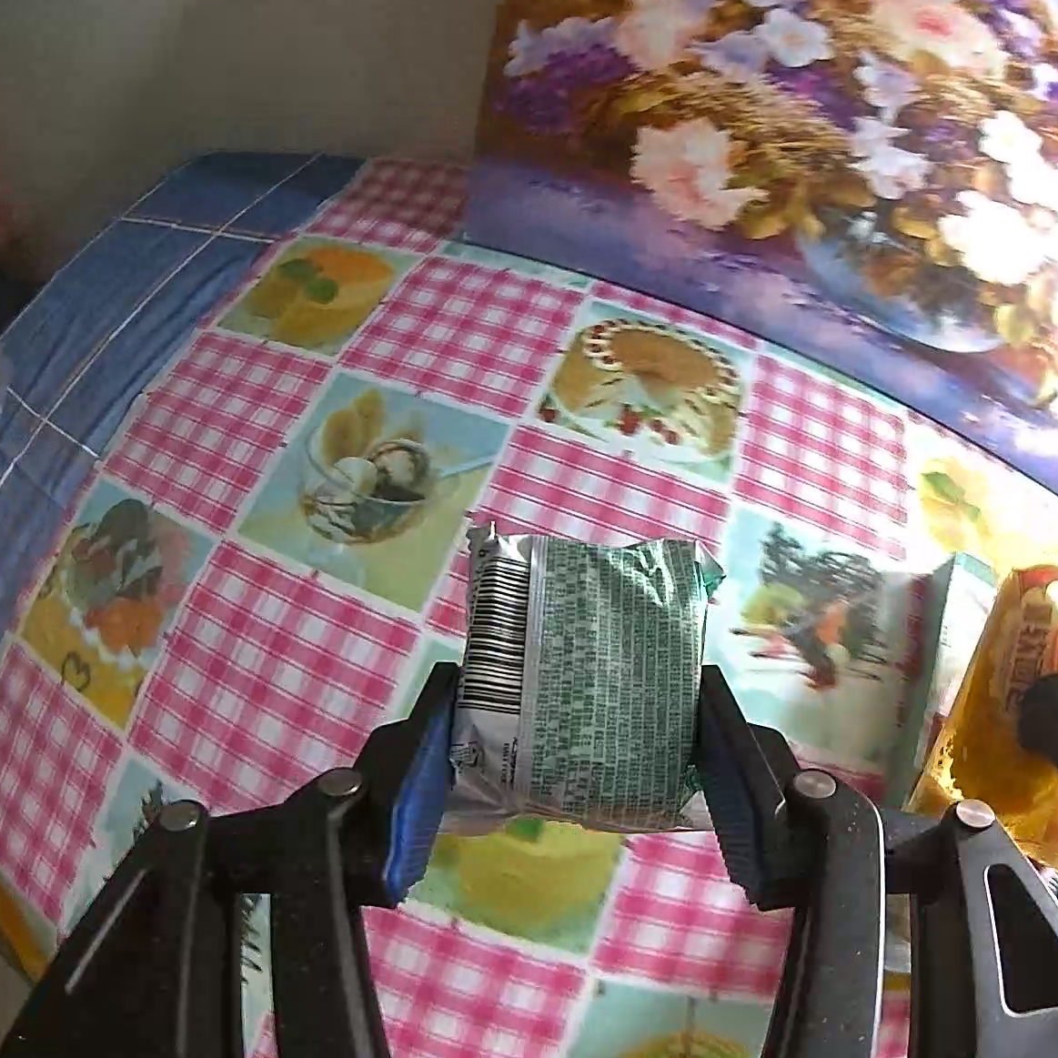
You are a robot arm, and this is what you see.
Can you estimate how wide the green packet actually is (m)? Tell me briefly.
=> 0.046m or so.
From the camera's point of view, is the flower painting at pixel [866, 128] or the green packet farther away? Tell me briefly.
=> The flower painting is more distant.
